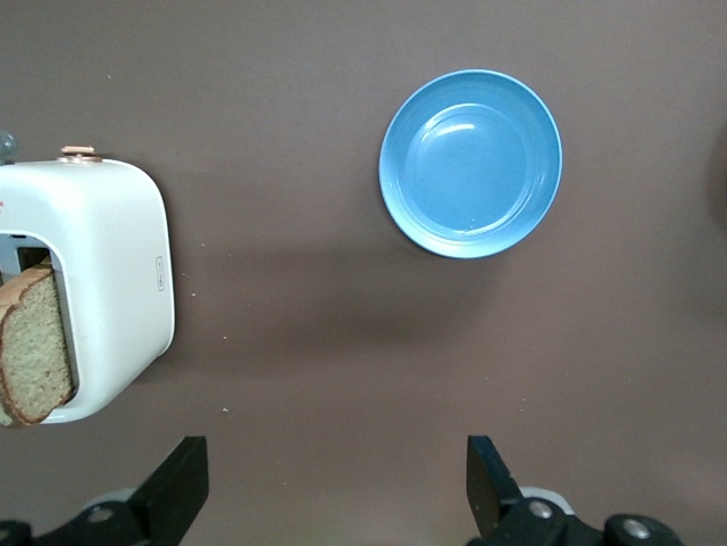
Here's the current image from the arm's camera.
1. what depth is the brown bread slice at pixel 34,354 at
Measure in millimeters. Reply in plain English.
Estimated at 328 millimetres.
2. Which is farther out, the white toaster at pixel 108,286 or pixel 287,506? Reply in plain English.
Pixel 287,506 is more distant.
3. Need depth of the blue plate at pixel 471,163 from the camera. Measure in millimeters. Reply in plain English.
490 millimetres, roughly.
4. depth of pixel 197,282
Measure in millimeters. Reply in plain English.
I'd say 521 millimetres.
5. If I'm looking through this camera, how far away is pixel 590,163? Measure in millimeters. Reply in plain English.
About 499 millimetres from the camera.
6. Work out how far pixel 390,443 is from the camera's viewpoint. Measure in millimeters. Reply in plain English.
Around 589 millimetres.
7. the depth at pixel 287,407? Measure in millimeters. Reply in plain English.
Looks like 570 millimetres.
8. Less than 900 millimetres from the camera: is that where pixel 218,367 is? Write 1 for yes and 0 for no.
1
